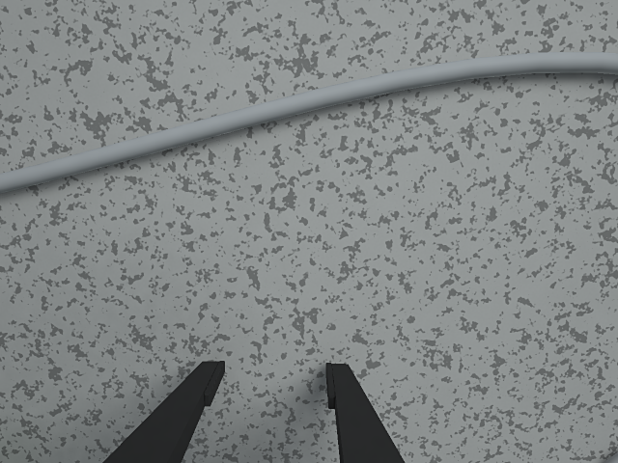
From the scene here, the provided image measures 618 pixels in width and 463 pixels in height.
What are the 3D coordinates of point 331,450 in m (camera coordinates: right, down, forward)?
(0.008, 0.075, 0.149)

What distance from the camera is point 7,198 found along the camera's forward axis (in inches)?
5.25

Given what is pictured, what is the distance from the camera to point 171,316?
140mm

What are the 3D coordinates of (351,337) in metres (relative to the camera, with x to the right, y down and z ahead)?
(0.014, 0.034, 0.142)

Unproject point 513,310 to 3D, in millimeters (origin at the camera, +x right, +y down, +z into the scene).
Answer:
(66, 25, 140)

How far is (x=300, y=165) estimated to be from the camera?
13.2cm

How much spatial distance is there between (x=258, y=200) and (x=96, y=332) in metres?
0.068

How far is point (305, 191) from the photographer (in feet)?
0.438

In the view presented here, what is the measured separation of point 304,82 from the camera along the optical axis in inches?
5.04

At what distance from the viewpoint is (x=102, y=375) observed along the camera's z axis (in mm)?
143

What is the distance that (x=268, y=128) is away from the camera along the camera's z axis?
0.130m

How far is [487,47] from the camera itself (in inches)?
4.99

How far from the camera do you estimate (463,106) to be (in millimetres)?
129
